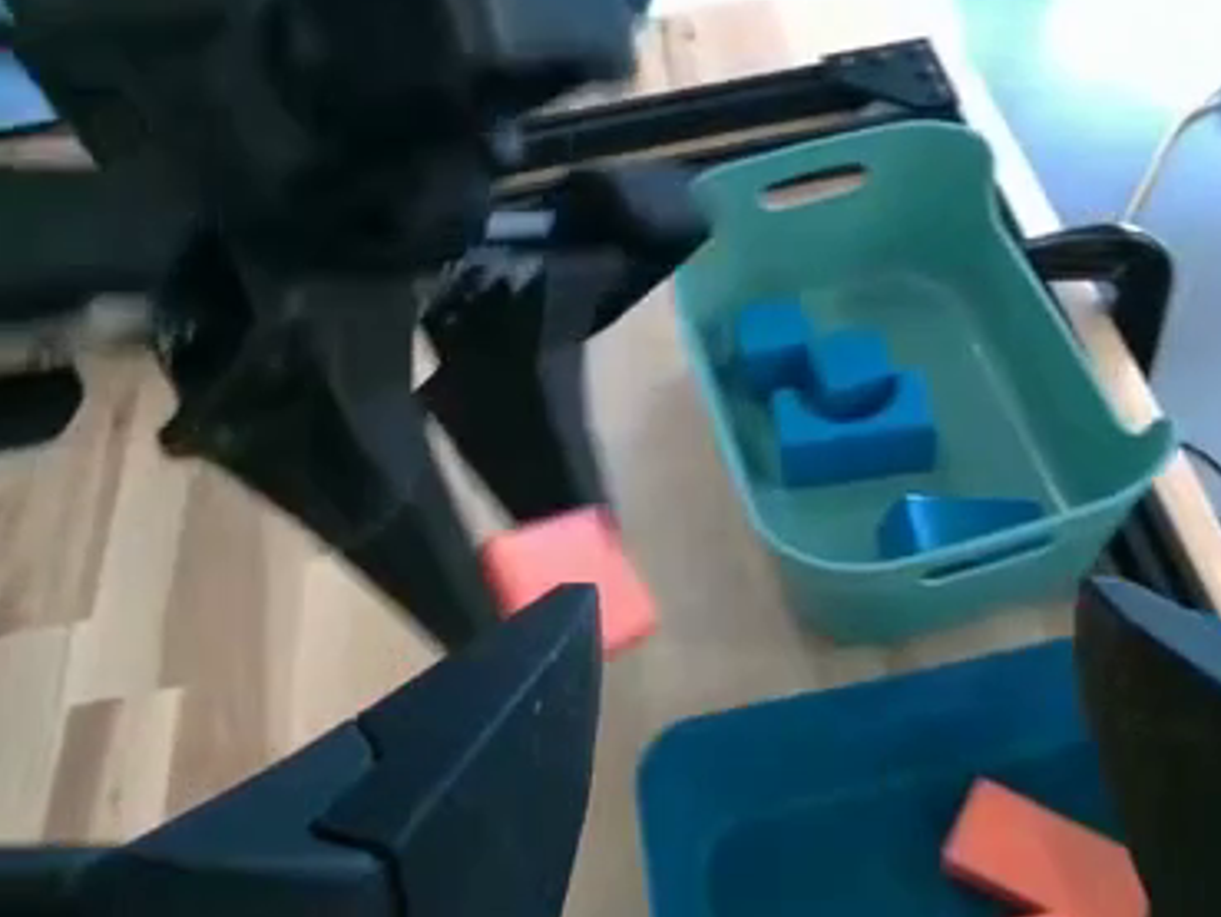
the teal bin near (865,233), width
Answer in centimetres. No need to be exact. about 15 centimetres
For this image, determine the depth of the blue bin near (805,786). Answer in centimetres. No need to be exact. about 36 centimetres
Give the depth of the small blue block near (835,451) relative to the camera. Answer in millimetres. about 430 millimetres
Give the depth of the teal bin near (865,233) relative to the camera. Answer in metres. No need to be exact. about 0.48 metres
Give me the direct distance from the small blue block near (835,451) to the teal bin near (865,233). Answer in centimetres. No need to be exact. about 11 centimetres
